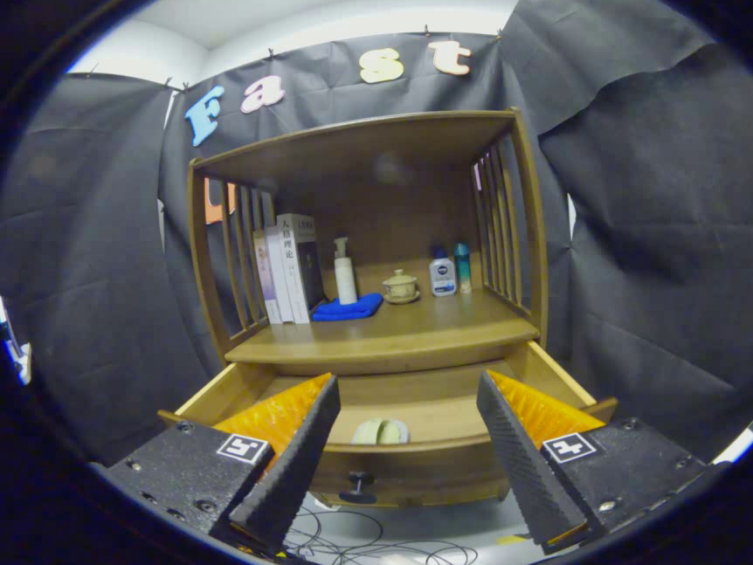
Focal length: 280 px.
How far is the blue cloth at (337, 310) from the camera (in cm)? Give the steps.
Actual size ≈ 15.8 cm
Opposite edges: (313, 314), (381, 303)
Size in pixels = √((381 − 313)² + (314 − 303)²) = 69 px
Distance = focal length × actual size / size in pixels = 280 × 15.8 / 69 = 64.1 cm
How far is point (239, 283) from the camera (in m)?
0.488
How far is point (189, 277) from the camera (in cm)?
91.4
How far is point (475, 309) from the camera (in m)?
0.551
